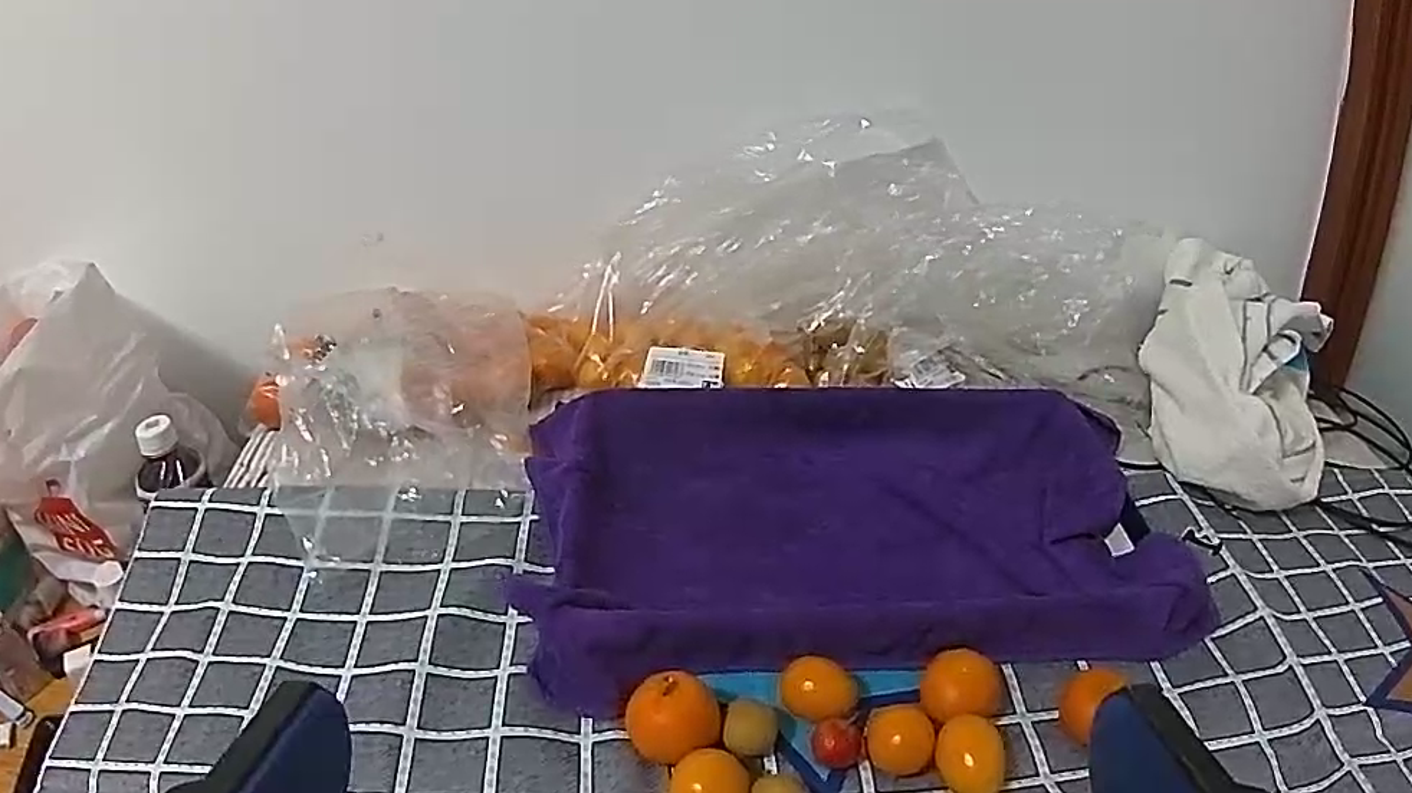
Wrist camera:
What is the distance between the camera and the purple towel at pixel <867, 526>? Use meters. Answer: 0.519 m
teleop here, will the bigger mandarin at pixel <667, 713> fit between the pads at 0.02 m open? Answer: No
